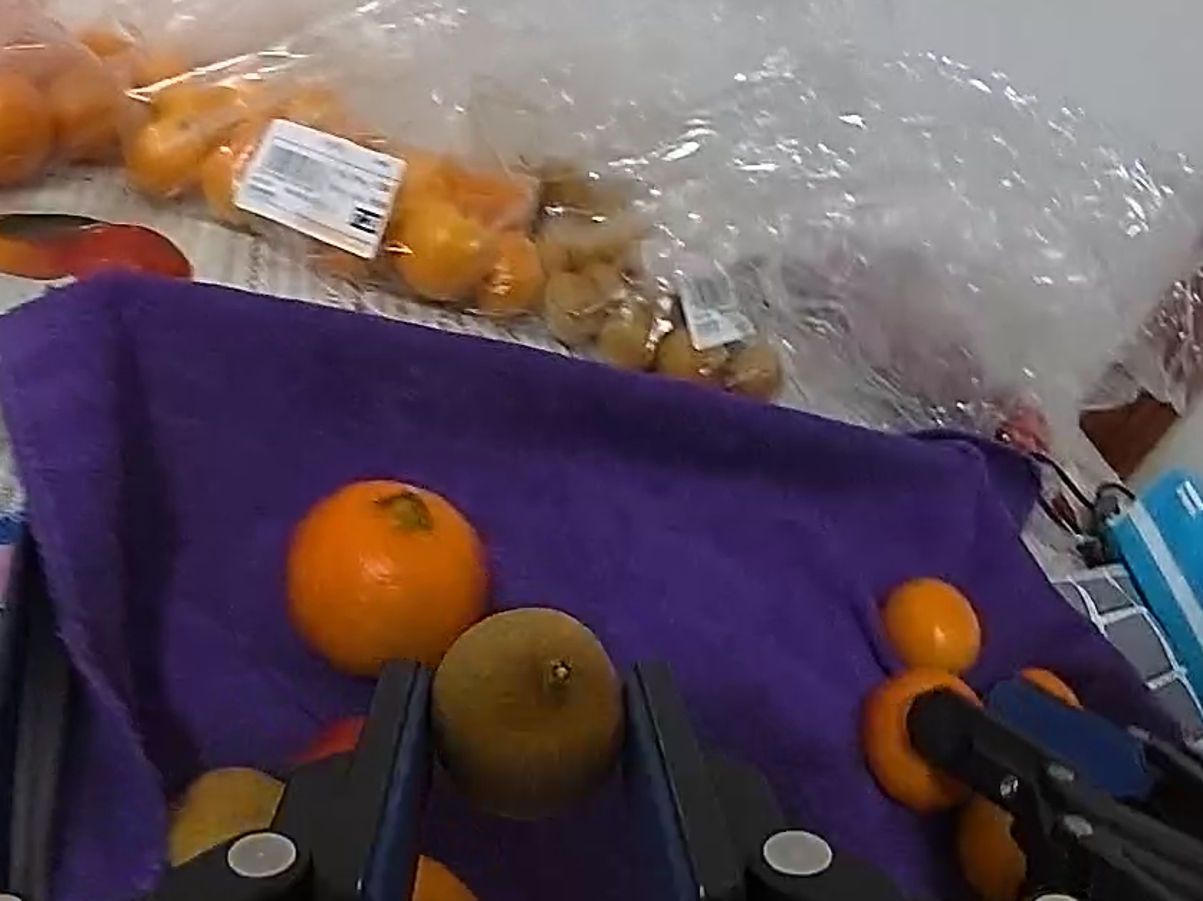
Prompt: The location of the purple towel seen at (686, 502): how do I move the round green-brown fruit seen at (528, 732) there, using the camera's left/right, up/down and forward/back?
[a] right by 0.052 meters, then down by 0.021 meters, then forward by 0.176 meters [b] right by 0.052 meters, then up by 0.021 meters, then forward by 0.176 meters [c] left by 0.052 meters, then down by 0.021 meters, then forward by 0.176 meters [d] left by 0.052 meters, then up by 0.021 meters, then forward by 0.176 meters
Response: [b]

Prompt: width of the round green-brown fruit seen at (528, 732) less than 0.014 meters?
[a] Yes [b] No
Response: [b]

